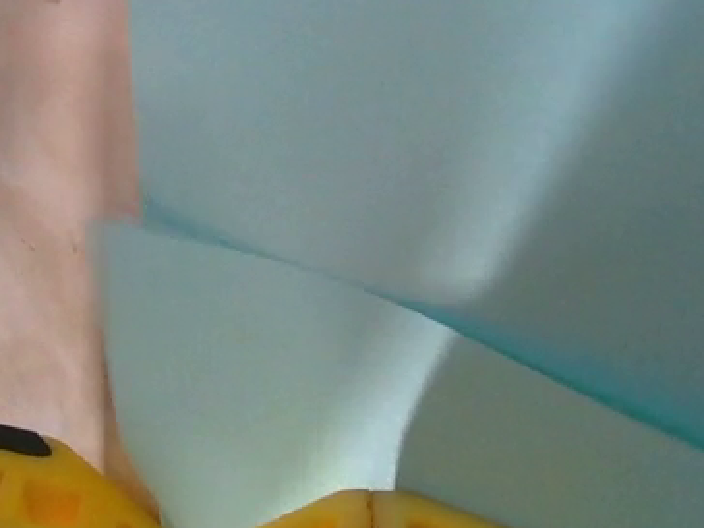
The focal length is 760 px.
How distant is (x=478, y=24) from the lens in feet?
0.22

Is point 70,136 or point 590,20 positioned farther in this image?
point 70,136

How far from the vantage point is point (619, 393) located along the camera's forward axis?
0.07m

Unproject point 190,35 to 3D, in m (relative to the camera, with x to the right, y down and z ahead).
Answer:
(-0.020, -0.028, 0.094)

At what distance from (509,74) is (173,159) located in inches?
2.11

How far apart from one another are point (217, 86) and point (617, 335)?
0.06 metres

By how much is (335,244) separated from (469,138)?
0.02m

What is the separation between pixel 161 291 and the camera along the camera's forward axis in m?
0.12

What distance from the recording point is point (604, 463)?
0.07 m

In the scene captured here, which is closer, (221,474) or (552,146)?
(552,146)

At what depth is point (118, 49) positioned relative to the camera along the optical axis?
0.347ft

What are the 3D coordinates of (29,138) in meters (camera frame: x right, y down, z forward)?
(-0.055, -0.022, 0.130)

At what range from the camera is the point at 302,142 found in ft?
0.28

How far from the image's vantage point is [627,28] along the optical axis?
5.9 centimetres

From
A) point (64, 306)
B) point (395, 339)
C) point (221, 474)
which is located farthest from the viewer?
point (64, 306)

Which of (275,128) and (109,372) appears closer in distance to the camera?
(275,128)

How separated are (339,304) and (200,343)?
32mm

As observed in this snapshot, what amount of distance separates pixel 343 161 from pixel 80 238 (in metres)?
0.06

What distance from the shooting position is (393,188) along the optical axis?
7.9cm

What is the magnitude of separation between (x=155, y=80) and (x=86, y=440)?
7.9 centimetres

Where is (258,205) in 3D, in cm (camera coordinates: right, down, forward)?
(-1.2, -0.7, 9.5)

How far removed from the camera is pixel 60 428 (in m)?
0.16

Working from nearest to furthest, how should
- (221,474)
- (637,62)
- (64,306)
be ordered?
(637,62)
(221,474)
(64,306)
